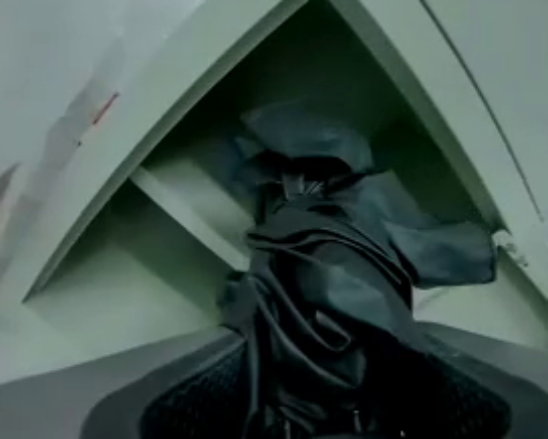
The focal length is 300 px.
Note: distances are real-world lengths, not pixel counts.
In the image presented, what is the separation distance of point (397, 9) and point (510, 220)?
19.9cm

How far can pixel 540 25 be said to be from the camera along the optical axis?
137mm

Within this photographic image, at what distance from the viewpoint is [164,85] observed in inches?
7.57

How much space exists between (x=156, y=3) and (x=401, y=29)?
320mm

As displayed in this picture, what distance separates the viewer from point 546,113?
0.169 metres

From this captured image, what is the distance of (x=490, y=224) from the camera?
0.785ft

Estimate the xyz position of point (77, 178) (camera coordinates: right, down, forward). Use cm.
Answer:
(-16.6, -3.1, 23.8)

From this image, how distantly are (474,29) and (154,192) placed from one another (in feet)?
0.984

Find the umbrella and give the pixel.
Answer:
(317, 252)

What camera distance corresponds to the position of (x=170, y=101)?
0.646 ft

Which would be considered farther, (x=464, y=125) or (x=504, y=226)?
(x=504, y=226)

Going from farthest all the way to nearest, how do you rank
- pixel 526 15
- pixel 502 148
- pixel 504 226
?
pixel 504 226, pixel 502 148, pixel 526 15

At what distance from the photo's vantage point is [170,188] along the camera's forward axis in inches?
11.69

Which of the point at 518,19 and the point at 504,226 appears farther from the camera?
the point at 504,226

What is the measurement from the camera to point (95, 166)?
0.230m

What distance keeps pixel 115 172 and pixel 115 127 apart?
0.125 ft

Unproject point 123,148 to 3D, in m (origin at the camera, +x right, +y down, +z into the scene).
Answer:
(-0.115, -0.052, 0.220)

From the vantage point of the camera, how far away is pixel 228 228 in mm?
330
